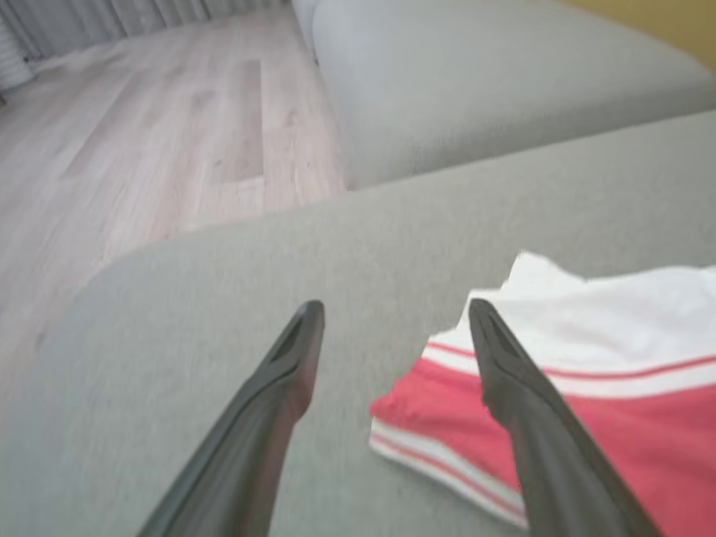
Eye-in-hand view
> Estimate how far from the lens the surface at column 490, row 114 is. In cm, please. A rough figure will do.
49
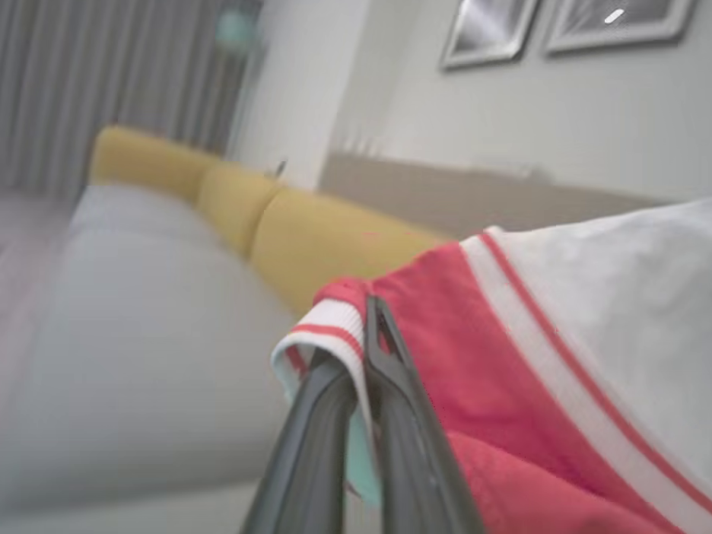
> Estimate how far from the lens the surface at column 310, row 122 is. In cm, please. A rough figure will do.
207
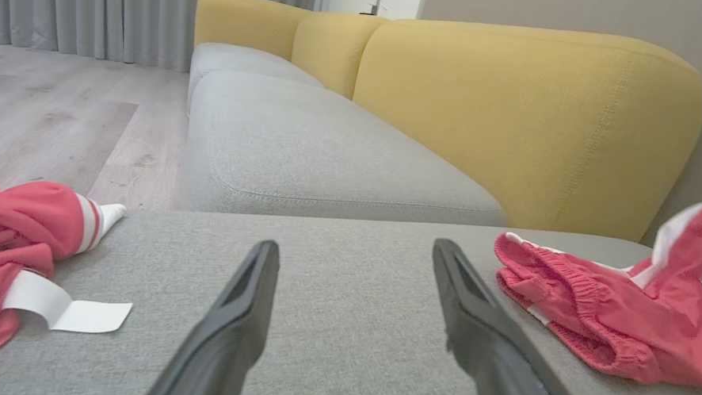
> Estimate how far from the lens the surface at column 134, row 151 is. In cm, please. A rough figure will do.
149
